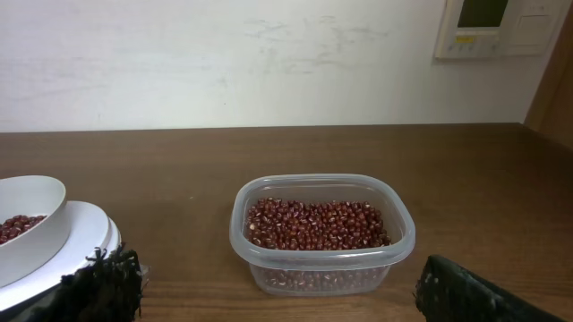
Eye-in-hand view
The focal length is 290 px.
1. Distance of the white bowl at pixel <32, 193> from the gripper fingertips?
0.336m
